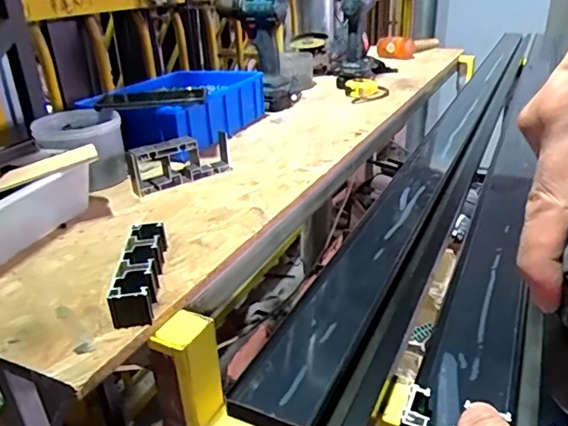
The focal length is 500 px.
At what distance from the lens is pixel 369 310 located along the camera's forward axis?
1.366ft

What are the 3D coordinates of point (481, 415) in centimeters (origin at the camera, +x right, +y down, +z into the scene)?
(10.7, 10.9, 27.1)

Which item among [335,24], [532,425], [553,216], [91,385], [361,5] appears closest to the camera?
[553,216]

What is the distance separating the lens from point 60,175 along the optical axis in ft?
1.879

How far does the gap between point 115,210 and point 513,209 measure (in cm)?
47.5

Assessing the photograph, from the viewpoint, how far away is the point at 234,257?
1.732 ft

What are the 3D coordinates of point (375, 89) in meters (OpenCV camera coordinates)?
(0.206, -0.279, 1.132)

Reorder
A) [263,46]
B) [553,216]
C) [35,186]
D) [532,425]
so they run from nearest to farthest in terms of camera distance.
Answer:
[553,216] < [532,425] < [35,186] < [263,46]

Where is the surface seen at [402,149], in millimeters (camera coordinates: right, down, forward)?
(605, -327, 2576)

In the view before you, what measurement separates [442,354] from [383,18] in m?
2.508

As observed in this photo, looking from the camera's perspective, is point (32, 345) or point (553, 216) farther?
point (32, 345)

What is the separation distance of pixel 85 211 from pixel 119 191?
0.071m

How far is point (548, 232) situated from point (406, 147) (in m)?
2.498

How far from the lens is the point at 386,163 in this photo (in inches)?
70.89

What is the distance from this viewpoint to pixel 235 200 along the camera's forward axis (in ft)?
2.125

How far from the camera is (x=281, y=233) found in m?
0.617

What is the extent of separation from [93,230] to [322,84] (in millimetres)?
796

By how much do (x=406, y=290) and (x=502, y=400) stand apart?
142mm

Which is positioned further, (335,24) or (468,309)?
(335,24)

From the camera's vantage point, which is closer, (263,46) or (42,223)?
(42,223)

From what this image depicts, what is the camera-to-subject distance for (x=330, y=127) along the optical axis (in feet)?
3.017

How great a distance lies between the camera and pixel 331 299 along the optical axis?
0.423 m

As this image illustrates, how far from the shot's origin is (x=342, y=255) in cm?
48.9
